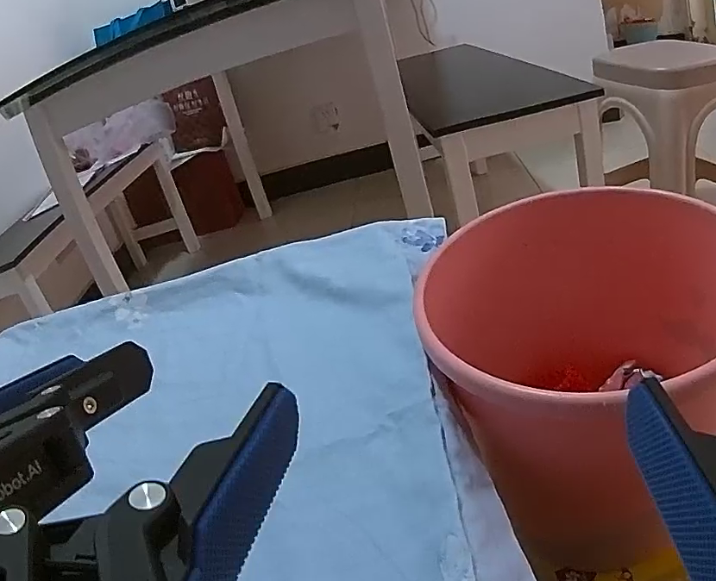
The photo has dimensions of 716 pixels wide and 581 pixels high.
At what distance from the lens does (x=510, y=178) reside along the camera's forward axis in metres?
1.661

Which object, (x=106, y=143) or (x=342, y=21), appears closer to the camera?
(x=342, y=21)

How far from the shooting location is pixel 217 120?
5.896ft

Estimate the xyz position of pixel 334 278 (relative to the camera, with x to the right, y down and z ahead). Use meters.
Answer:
(-0.019, -0.010, 0.428)

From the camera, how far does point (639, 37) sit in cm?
258.3

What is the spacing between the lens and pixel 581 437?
0.231m

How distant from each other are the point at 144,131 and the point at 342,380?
1.562 meters

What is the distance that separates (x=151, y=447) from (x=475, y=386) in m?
0.227

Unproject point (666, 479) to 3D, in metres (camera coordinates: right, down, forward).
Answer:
(0.057, 0.038, 0.085)

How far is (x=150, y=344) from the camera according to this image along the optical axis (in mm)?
447

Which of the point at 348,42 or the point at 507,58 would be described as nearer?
the point at 507,58

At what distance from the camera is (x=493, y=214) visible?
379 mm

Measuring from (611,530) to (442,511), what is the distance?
0.159m

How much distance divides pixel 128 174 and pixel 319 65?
0.815m

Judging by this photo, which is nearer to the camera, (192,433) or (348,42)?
(192,433)

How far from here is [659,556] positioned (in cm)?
33.2

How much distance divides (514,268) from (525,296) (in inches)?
1.02

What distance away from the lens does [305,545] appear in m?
0.240

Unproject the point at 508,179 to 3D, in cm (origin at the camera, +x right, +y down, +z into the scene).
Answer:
(48.4, -36.0, 164.9)

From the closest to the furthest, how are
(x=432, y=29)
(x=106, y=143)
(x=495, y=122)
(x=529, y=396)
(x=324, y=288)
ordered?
1. (x=529, y=396)
2. (x=324, y=288)
3. (x=495, y=122)
4. (x=106, y=143)
5. (x=432, y=29)

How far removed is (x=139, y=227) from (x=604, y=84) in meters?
1.743

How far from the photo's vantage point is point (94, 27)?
1.732 meters

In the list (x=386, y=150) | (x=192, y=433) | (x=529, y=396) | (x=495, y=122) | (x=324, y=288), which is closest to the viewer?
(x=529, y=396)
